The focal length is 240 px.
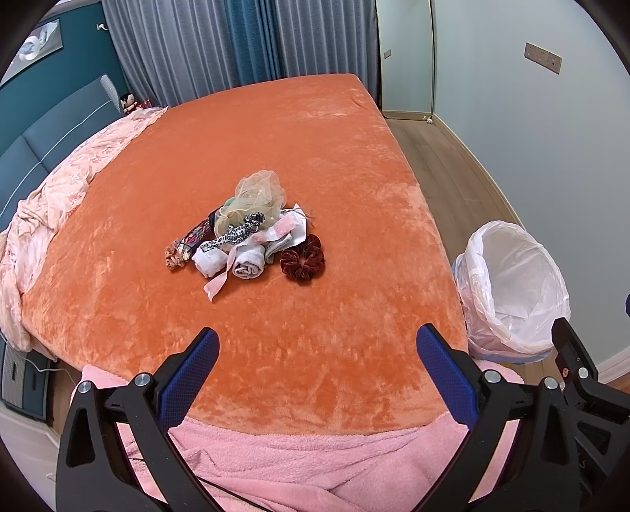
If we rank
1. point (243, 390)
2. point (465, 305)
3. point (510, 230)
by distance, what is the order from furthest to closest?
point (510, 230) > point (465, 305) > point (243, 390)

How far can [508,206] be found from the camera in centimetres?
100.9

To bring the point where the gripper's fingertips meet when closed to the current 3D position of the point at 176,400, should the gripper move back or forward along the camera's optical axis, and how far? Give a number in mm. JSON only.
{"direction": "back", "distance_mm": 64}

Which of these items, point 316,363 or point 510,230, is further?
point 510,230

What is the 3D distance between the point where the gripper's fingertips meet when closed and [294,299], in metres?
0.231

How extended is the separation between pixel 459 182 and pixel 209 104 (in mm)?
1569

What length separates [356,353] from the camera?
0.986ft

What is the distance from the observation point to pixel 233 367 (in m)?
0.303

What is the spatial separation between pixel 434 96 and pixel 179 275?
2315 mm

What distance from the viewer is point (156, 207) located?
0.557 metres

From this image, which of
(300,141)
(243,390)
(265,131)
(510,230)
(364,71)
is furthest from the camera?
(364,71)

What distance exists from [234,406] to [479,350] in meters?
0.374

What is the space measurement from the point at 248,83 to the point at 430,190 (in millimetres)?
1684

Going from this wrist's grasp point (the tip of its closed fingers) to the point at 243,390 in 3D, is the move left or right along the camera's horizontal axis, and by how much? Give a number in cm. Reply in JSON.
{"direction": "left", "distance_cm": 9.9}

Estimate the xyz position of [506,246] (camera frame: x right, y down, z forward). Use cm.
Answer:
(39.3, -2.1, 38.9)

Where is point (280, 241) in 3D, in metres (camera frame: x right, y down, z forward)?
(-0.057, -0.024, 0.385)

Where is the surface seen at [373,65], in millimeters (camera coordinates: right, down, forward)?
(476, -1579, 1500)

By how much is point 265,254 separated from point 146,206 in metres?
0.471

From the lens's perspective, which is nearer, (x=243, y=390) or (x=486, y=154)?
(x=243, y=390)

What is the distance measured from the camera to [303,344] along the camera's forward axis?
1.033 ft

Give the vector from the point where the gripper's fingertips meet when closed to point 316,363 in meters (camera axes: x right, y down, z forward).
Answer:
(0.000, 0.105, 0.167)

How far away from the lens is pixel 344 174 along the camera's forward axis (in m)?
0.533

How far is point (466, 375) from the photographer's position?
0.067 metres

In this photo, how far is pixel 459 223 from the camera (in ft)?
3.432

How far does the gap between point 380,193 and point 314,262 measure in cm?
22.4

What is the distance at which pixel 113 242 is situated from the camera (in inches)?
19.72

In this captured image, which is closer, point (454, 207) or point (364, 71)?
point (454, 207)
